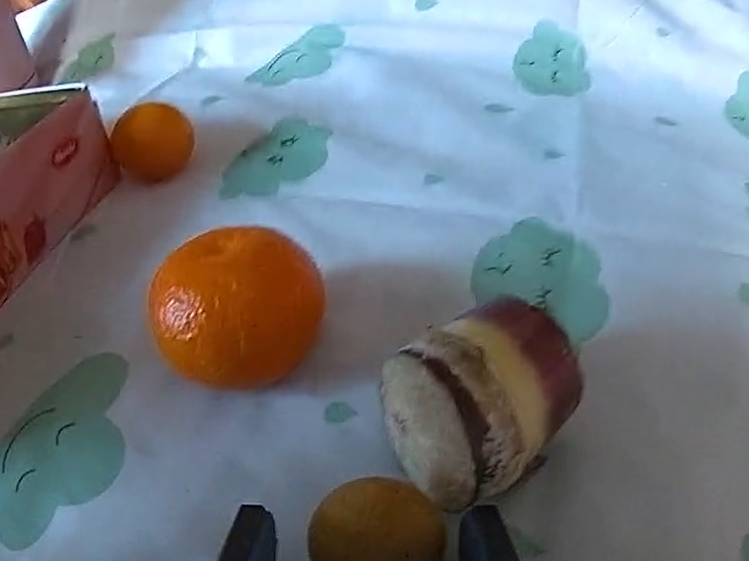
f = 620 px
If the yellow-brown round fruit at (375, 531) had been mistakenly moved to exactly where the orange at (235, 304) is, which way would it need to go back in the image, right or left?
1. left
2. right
2
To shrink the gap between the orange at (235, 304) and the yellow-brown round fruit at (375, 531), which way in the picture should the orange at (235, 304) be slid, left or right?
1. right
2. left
1
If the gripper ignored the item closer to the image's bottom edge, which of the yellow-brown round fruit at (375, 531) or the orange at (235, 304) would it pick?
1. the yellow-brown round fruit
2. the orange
2
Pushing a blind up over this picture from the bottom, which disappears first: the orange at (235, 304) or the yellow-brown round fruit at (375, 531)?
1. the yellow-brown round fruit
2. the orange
1
